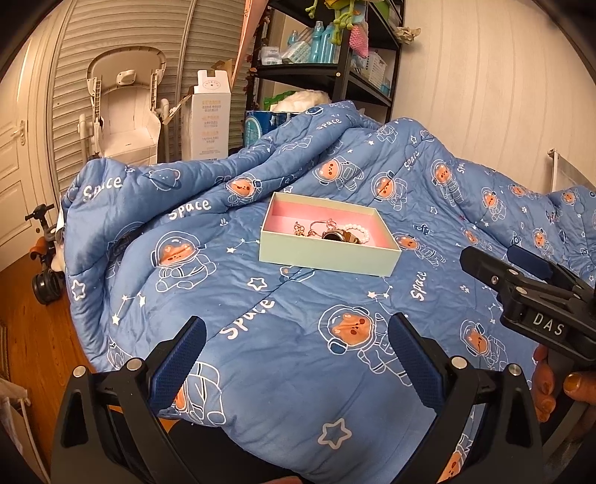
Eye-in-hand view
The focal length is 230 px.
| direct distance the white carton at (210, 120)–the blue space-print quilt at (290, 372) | 64 centimetres. |
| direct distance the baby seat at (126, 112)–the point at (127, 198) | 116 centimetres. |
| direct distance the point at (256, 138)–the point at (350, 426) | 73 centimetres. |
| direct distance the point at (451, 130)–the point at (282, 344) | 154 centimetres. |
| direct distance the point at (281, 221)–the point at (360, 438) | 36 centimetres. |
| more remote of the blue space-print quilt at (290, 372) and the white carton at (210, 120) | The white carton. |
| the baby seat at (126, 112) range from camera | 83 centimetres. |
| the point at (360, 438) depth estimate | 13 centimetres. |
